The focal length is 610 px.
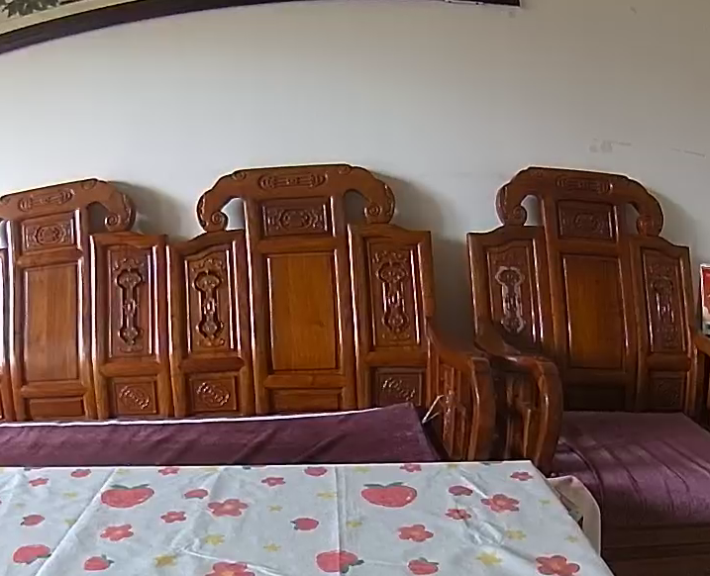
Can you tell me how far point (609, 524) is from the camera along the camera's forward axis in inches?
38.97

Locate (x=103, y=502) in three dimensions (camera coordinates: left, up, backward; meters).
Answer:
(0.359, -0.304, -0.783)

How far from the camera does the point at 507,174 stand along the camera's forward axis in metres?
1.689

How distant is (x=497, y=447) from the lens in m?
1.217

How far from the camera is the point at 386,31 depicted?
164.5 centimetres

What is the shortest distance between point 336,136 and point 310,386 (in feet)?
2.263

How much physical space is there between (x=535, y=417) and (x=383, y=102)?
3.126 ft

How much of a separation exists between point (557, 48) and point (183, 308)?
134.1 cm

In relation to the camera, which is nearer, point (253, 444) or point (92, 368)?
point (253, 444)

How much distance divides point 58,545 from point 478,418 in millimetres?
705

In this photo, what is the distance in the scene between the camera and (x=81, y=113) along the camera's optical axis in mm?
1624

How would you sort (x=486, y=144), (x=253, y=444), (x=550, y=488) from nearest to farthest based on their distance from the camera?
1. (x=550, y=488)
2. (x=253, y=444)
3. (x=486, y=144)

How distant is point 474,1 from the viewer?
1630mm

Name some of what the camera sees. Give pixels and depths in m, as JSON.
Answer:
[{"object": "wooden armchair", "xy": [650, 421], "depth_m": 1.469}]

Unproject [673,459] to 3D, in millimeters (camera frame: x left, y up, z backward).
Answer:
(-721, -315, -1181)

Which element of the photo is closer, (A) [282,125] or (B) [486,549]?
(B) [486,549]

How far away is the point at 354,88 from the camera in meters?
1.656

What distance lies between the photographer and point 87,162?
163.8cm
